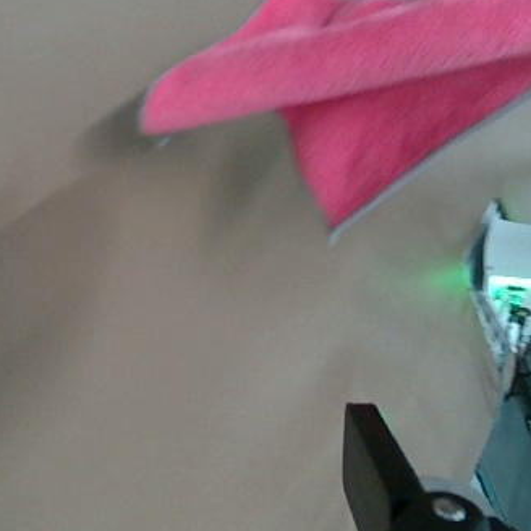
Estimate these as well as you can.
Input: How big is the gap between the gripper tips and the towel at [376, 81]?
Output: Roughly 31.9 centimetres
